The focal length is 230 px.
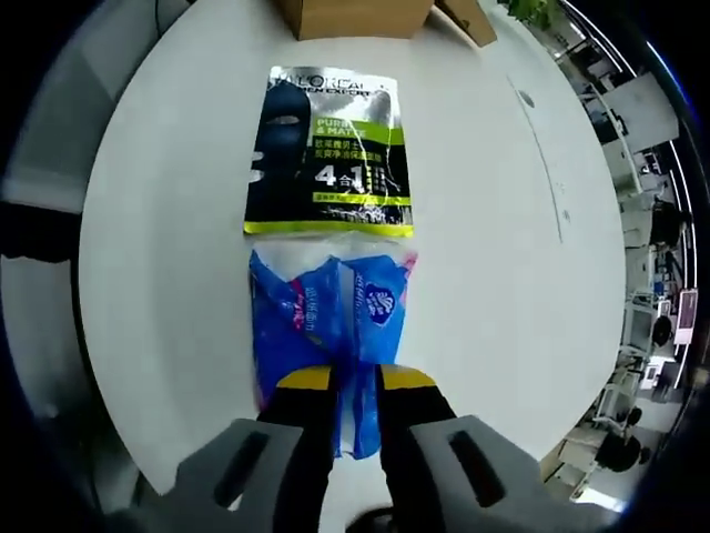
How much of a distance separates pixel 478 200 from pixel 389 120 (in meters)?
0.109

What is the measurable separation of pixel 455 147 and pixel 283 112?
6.27 inches

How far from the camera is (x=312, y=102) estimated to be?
16.0 cm

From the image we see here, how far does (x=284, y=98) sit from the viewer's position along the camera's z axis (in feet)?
0.511

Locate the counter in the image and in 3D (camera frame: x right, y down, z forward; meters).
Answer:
[166,222], at (-0.144, -0.030, 0.133)

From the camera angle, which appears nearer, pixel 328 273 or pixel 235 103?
pixel 328 273

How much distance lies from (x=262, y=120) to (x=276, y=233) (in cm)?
9.8

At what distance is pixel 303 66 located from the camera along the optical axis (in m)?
0.163

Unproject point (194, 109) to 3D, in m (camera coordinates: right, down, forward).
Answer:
(-0.147, -0.139, 0.139)

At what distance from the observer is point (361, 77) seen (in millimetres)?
174

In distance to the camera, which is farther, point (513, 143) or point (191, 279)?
point (513, 143)

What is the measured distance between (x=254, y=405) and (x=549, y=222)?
0.373 m

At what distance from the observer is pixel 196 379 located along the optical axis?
0.430ft

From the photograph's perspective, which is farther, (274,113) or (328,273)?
(274,113)

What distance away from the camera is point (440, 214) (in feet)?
0.597

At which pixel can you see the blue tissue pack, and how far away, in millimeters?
(333, 322), 111 millimeters

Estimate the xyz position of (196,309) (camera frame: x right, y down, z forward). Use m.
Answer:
(-0.114, 0.033, 0.136)

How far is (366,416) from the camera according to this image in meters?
0.103

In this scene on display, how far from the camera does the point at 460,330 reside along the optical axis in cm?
18.1
